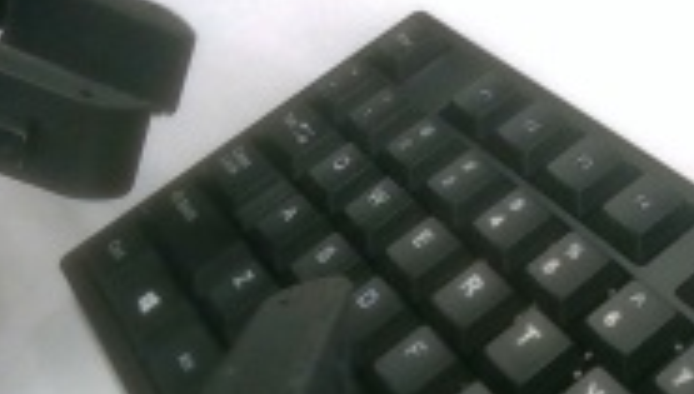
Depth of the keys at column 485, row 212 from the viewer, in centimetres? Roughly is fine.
That's 19 cm.
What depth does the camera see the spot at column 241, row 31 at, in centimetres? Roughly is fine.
31 cm from the camera.
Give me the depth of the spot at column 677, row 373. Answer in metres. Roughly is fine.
Roughly 0.14 m.
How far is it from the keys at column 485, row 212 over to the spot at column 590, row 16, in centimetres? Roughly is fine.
Approximately 10 cm.
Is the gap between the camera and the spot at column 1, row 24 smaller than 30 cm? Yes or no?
Yes.
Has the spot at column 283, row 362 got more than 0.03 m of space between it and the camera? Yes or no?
Yes.
